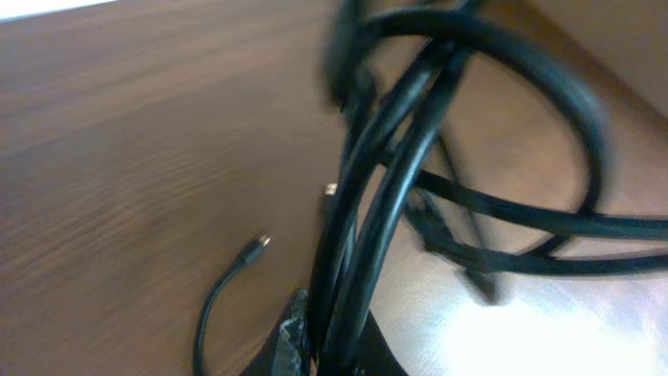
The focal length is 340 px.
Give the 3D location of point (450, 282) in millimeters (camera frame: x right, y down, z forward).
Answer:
(112, 91, 328)

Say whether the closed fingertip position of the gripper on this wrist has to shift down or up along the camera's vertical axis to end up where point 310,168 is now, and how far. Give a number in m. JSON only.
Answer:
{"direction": "up", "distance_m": 0.054}

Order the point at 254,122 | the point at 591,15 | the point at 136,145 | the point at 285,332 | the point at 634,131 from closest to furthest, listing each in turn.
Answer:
the point at 285,332, the point at 136,145, the point at 254,122, the point at 634,131, the point at 591,15

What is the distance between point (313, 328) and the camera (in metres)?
0.080

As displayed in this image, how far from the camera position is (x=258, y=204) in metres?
0.308

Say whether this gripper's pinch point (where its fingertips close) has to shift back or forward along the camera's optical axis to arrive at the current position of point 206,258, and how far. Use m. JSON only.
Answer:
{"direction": "forward", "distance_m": 0.178}

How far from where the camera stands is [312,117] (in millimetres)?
375

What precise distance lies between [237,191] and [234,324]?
0.113 metres

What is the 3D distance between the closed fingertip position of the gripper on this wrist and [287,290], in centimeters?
19.5

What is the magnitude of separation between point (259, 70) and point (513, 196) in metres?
0.335

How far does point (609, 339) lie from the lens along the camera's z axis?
0.350 metres

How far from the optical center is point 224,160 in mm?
319

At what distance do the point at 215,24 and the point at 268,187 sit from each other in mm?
224

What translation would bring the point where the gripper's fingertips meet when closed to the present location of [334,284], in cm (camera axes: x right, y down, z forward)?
(0.1, -1.1, -1.4)

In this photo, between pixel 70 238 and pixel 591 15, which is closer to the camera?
pixel 70 238

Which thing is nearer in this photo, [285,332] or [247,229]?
[285,332]

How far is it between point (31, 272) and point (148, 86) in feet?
0.623

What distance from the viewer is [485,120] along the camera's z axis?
462 mm

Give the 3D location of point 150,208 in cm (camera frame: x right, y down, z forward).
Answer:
(-15.2, 1.6, 27.9)

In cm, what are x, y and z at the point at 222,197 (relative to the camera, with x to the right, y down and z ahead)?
(-9.9, 0.8, 30.1)

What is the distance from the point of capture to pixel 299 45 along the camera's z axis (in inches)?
16.69

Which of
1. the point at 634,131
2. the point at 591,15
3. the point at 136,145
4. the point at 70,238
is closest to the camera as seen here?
the point at 70,238

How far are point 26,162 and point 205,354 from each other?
20.9cm

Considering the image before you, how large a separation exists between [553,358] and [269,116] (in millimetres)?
369

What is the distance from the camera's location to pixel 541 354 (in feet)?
1.049

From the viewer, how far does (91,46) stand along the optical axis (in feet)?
1.100

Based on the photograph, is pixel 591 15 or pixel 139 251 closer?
pixel 139 251
